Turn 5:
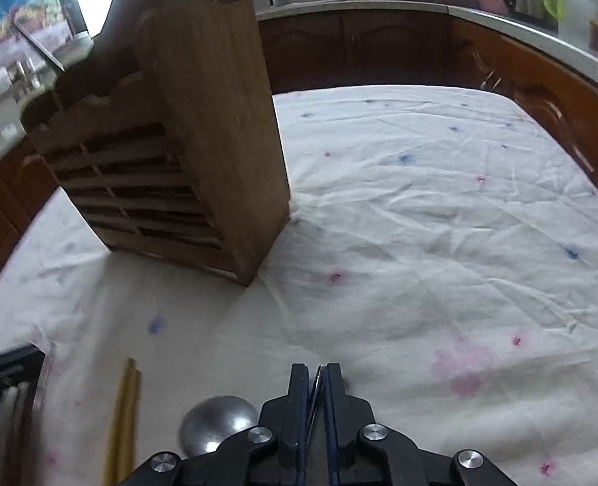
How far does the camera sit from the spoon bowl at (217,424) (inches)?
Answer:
3.9 in from the camera.
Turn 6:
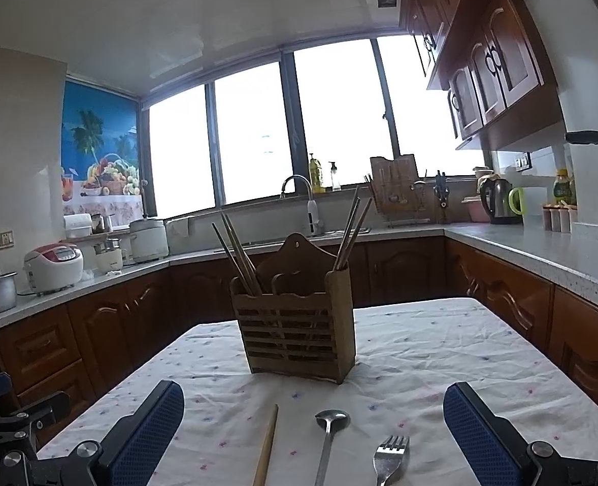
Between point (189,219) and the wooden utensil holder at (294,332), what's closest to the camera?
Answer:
Pretty sure it's the wooden utensil holder at (294,332).
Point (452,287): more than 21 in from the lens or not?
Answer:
Yep
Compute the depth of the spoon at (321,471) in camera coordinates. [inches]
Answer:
Maybe 7.5 in.
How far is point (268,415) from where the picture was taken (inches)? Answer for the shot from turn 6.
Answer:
About 11.0 in from the camera.
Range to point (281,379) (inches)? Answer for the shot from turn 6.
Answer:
13.9 in from the camera.
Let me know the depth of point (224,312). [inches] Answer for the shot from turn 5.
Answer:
Approximately 5.6 in.
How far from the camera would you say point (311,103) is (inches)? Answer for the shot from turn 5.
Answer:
Roughly 11.9 in from the viewpoint.
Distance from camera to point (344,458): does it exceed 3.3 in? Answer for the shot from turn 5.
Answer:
Nope
